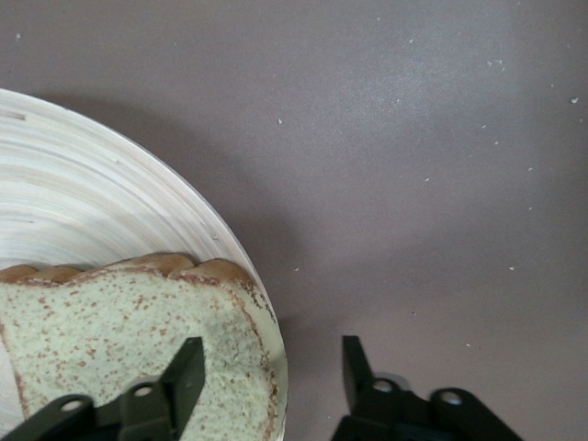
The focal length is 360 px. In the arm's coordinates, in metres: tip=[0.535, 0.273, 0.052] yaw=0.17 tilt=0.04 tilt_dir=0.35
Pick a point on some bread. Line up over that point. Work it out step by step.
Bread: pixel (93, 331)
Going straight down, the gripper lands at: (272, 349)
Offset right in the picture ≈ -0.089 m
Offset up in the picture ≈ 0.005 m
Picture right, in the arm's axes = (cos(yaw), sin(yaw)) = (cos(0.17), sin(0.17)) = (0.986, 0.169)
Picture up, in the arm's axes = (-sin(yaw), cos(yaw)) = (-0.169, 0.986)
Move = offset right × picture right + offset up × picture up = -0.089 × (0.986, 0.169) + 0.005 × (-0.169, 0.986) = (-0.089, -0.010) m
Goal = tip + move = (0.535, 0.273) + (-0.089, -0.010) = (0.446, 0.263) m
Length of the move = √((-0.089)² + (-0.010)²) = 0.090 m
Lined up before moving (within 0.02 m)? 0.090 ≥ 0.02, so no
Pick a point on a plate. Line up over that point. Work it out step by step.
Plate: pixel (88, 199)
Going straight down, the gripper lands at: (272, 349)
Offset right in the picture ≈ -0.093 m
Offset up in the picture ≈ 0.070 m
Picture right, in the arm's axes = (cos(yaw), sin(yaw)) = (cos(0.17), sin(0.17)) = (0.986, 0.169)
Picture up, in the arm's axes = (-sin(yaw), cos(yaw)) = (-0.169, 0.986)
Move = offset right × picture right + offset up × picture up = -0.093 × (0.986, 0.169) + 0.070 × (-0.169, 0.986) = (-0.104, 0.053) m
Goal = tip + move = (0.535, 0.273) + (-0.104, 0.053) = (0.431, 0.326) m
Length of the move = √((-0.104)² + 0.053²) = 0.117 m
Lined up before moving (within 0.02 m)? 0.117 ≥ 0.02, so no
